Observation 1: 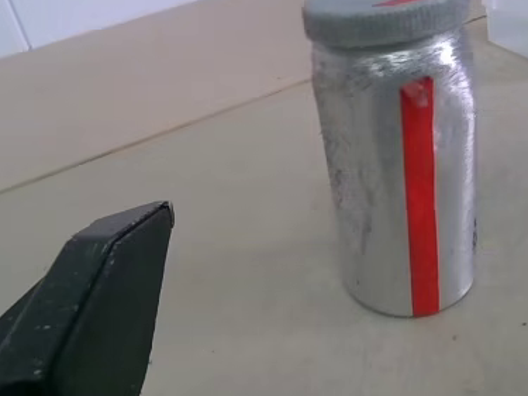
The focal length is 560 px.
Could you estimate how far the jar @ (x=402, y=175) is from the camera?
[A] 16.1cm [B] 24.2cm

A

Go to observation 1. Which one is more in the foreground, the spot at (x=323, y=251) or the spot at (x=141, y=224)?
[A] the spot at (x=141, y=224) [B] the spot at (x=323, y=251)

A

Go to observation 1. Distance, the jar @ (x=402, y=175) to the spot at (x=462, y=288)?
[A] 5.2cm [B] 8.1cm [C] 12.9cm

A

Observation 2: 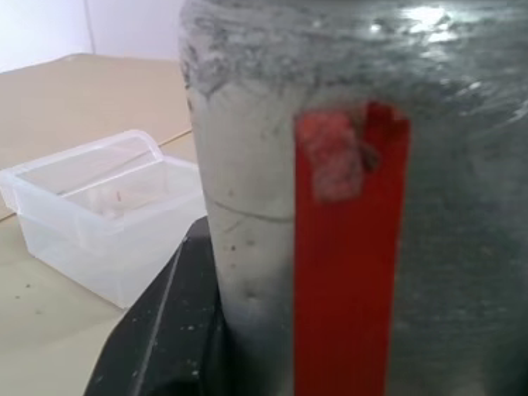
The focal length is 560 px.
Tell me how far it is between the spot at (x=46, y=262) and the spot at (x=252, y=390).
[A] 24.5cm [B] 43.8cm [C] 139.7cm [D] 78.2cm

A

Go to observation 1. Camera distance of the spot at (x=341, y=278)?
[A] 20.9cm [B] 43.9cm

A

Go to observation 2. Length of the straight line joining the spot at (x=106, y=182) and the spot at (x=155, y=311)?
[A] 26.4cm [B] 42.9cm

A

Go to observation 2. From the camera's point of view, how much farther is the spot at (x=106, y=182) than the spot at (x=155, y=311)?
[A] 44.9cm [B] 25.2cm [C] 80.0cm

B

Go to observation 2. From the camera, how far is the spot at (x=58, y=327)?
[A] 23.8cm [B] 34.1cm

A

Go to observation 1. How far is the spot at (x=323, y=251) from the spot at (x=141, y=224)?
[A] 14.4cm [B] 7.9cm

A

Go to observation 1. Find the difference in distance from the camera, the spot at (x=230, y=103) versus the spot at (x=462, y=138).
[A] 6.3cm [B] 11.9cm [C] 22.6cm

C

